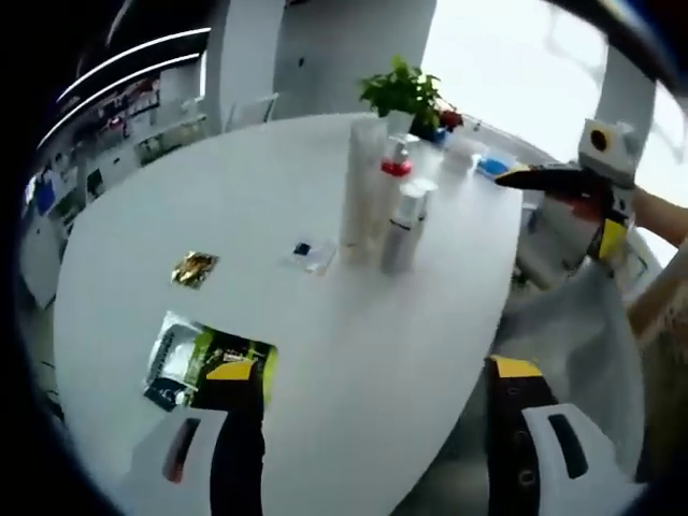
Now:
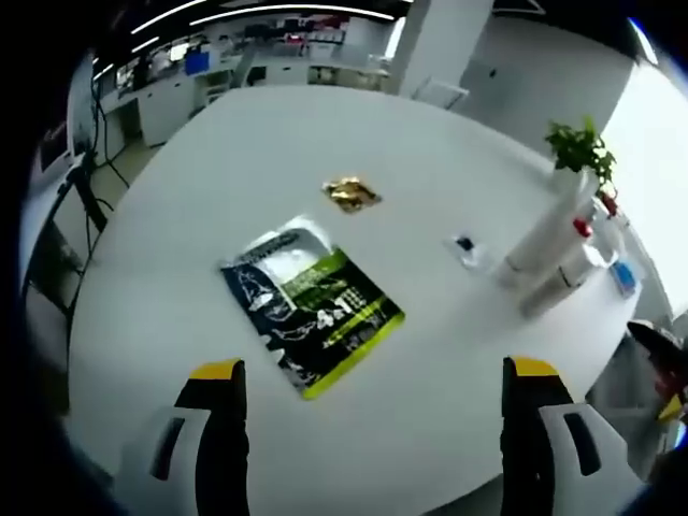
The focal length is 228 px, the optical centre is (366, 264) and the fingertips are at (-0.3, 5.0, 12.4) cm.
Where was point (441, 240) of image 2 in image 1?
[279, 260]
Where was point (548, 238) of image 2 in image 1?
[362, 200]
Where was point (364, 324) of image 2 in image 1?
[253, 370]
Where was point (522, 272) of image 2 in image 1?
[364, 241]
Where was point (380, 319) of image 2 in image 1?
[261, 360]
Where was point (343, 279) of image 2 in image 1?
[218, 348]
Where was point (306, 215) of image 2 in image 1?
[170, 312]
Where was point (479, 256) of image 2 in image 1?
[319, 252]
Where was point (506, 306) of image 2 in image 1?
[367, 279]
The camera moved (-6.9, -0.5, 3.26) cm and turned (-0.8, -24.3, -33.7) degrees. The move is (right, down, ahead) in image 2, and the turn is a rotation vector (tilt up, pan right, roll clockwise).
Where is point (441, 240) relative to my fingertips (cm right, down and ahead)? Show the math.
Same point in image 1: (279, 260)
Lens distortion: too large to triangulate
Depth ≈ 29.0 cm
Right of the camera ≈ 9.9 cm
Down from the camera ≈ -3.2 cm
From the fingertips = (right, down, depth) - fingertips = (9.9, -3.2, 29.0) - (-0.3, 5.0, 12.4) = (10.2, -8.2, 16.6) cm
Would closing now pinch that exact spot? no
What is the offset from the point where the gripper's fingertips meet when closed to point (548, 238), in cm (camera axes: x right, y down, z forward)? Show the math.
Same point in image 1: (362, 200)
Lens distortion: too large to triangulate
Depth ≈ 19.5 cm
Right of the camera ≈ 20.6 cm
Down from the camera ≈ -3.0 cm
From the fingertips = (right, down, depth) - fingertips = (20.6, -3.0, 19.5) - (-0.3, 5.0, 12.4) = (20.9, -8.0, 7.1) cm
Would closing now pinch that exact spot? no
